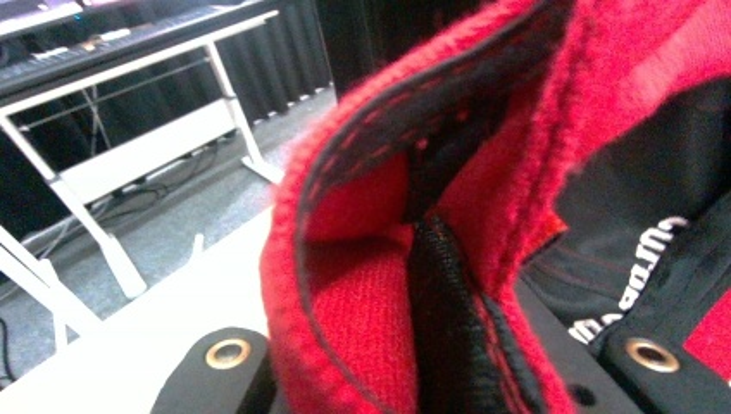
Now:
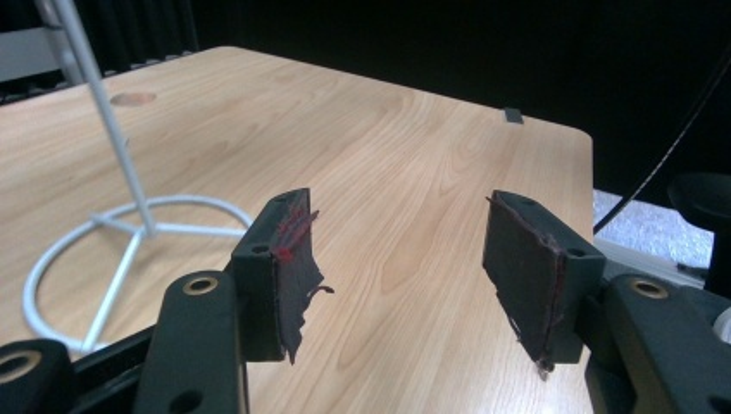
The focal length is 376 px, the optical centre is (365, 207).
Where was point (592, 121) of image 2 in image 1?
out of view
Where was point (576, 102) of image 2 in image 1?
out of view
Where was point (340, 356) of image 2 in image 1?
out of view
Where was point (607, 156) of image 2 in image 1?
out of view
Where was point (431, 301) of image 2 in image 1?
out of view
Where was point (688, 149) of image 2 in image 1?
out of view
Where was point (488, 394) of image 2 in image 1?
out of view
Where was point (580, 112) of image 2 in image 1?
out of view
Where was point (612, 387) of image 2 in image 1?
on the gripper
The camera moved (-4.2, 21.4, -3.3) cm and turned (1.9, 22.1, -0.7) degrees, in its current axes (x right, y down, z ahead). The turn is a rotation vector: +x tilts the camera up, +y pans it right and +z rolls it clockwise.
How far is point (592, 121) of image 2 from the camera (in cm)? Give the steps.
Match in image 1: out of view, so can't triangulate
Depth by eye ≈ 110.8 cm
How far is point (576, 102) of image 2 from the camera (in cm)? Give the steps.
Match in image 1: out of view, so can't triangulate
Depth by eye ≈ 110.1 cm
